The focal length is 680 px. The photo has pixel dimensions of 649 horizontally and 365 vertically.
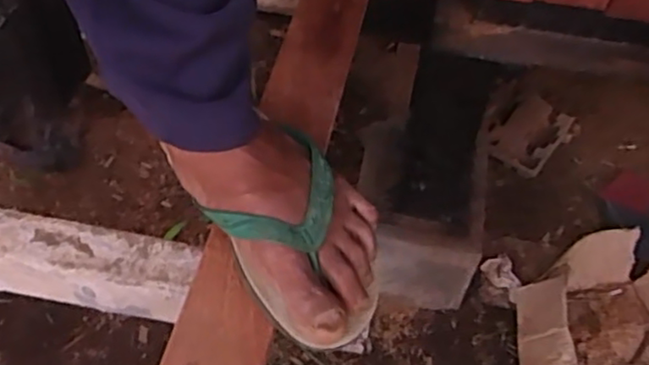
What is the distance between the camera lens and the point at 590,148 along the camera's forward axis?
144.0 cm

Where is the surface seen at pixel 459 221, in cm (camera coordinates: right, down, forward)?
(22.5, 6.6, 112.7)

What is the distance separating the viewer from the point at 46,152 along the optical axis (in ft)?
4.616

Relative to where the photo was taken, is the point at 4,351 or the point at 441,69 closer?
the point at 441,69

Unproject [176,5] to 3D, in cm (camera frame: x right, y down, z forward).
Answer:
(-8.7, -10.4, 40.2)

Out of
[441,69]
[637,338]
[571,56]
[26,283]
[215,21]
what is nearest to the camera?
[215,21]

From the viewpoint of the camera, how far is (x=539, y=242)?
4.289ft

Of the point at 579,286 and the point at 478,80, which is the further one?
the point at 579,286

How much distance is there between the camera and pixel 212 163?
45.0 cm

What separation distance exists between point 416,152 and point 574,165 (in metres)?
0.562

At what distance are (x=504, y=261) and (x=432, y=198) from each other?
32.8cm

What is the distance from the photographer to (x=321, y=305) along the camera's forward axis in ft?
1.389

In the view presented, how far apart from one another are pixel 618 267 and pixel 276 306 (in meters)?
0.944

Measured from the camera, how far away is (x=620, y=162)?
1.387 m

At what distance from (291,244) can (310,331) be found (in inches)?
2.22

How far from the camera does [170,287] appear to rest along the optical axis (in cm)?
46.8

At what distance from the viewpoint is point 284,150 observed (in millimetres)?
472

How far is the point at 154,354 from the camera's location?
1.188 meters

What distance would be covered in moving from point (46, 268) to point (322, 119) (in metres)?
0.239

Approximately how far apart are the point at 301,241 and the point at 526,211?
103.3cm

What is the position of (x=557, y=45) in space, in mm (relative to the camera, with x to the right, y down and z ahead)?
(248, -145, 727)

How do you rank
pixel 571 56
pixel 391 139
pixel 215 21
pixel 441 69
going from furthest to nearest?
pixel 391 139
pixel 441 69
pixel 571 56
pixel 215 21
